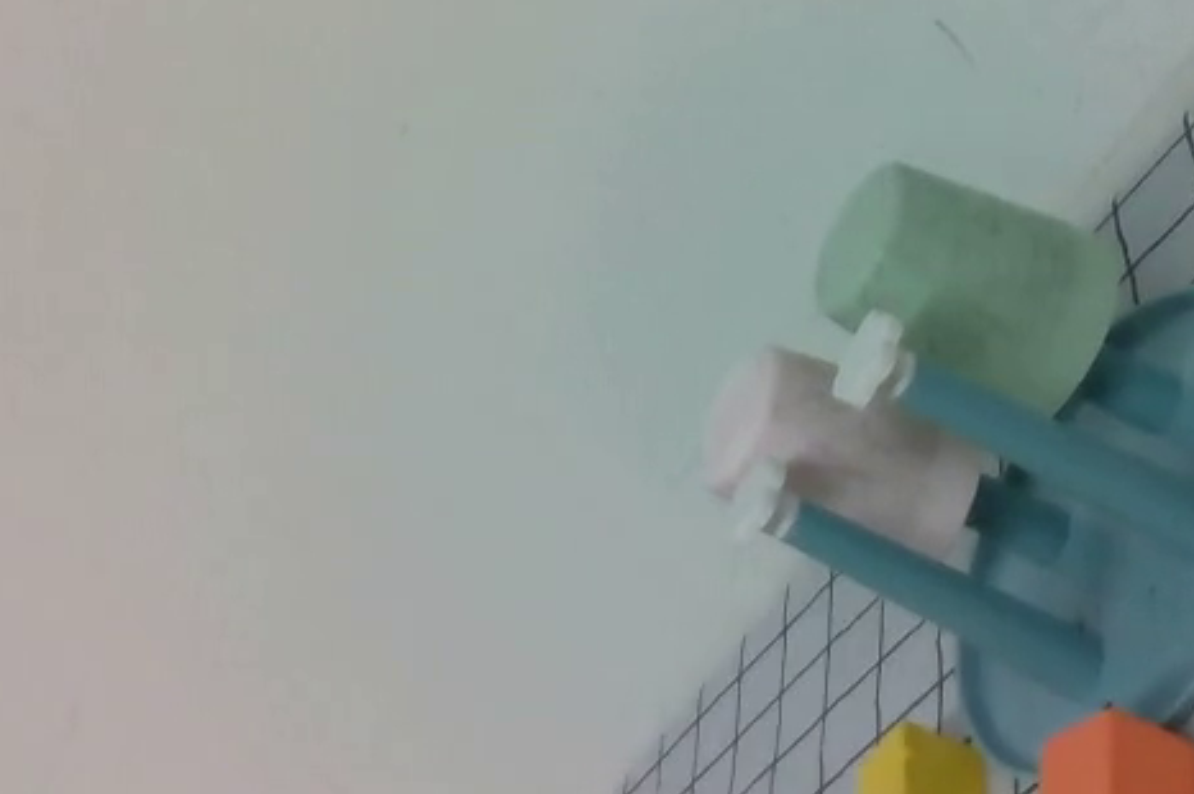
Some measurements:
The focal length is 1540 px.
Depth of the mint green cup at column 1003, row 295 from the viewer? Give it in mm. 413 millimeters.
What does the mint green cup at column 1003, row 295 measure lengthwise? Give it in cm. 8.1 centimeters.
